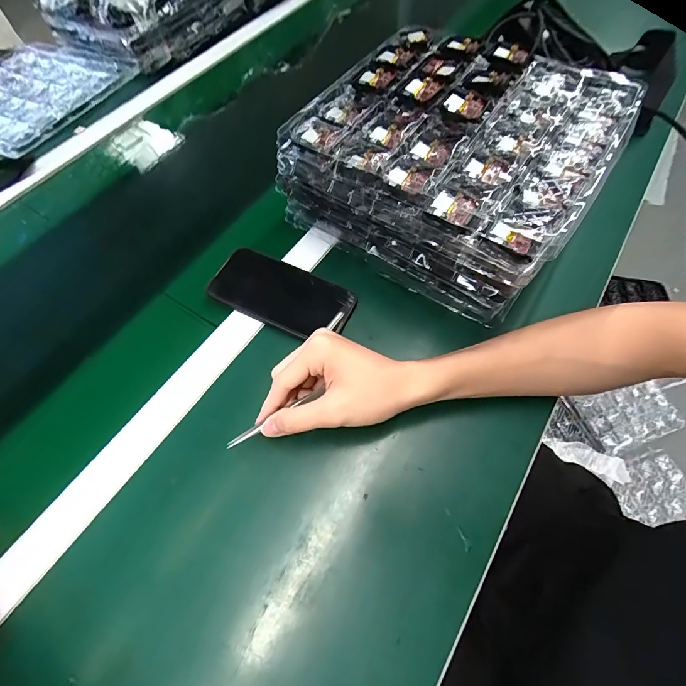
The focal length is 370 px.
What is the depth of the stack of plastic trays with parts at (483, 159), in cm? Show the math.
Edges: (313, 99), (568, 241)
Actual size ≈ 32.8 cm
Apparent size = √((568 − 313)² + (241 − 99)²) = 292 px
Distance = focal length × actual size / apparent size = 370 × 32.8 / 292 = 41.6 cm
